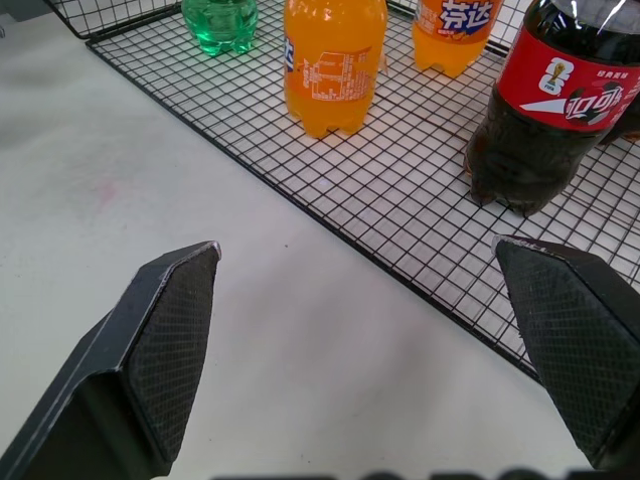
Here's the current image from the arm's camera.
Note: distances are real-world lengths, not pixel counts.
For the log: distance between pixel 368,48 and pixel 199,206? 14 centimetres
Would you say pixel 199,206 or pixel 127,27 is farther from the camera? pixel 127,27
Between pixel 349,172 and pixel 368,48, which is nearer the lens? pixel 368,48
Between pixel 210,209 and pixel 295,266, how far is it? 7 centimetres
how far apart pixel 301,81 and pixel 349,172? 7 centimetres
